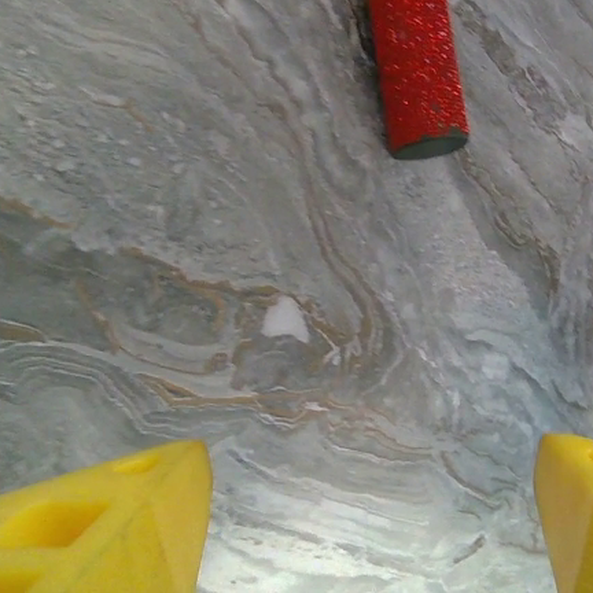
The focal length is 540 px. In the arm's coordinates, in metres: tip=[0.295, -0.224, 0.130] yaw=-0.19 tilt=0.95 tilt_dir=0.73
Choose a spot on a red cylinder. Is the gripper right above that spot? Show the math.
Red cylinder: pixel (412, 36)
Going straight down, the gripper lands at: (146, 437)
Gap right in the image ≈ 0.091 m
Gap up in the image ≈ 0.178 m
Image right, in the arm's axes = (cos(yaw), sin(yaw)) = (cos(-0.19), sin(-0.19)) = (0.982, -0.189)
Image up, in the arm's axes = (-sin(yaw), cos(yaw)) = (0.189, 0.982)
Move = gap right × image right + gap up × image up = 0.091 × (0.982, -0.189) + 0.178 × (0.189, 0.982) = (0.123, 0.158) m
New position = tip + move = (0.295, -0.224) + (0.123, 0.158) = (0.418, -0.066) m
Length of the move = √(0.123² + 0.158²) = 0.200 m
Lined up (within 0.02 m)? 0.200 ≥ 0.02, so no
